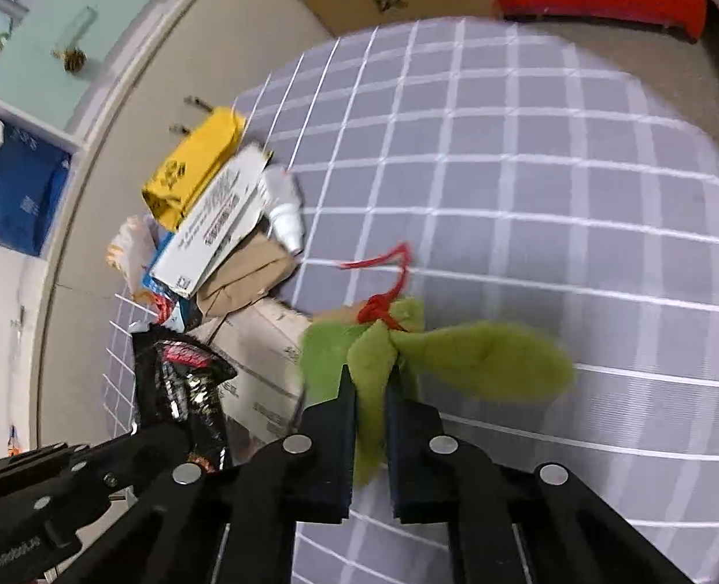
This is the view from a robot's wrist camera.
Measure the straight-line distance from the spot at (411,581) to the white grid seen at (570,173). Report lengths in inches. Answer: 8.8 in
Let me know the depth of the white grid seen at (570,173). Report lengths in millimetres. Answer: 147 mm
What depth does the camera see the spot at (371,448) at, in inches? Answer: 4.2 in
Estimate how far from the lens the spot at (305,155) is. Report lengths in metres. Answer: 0.240 m
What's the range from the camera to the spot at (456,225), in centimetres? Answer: 17.3 cm
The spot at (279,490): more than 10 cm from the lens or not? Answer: No
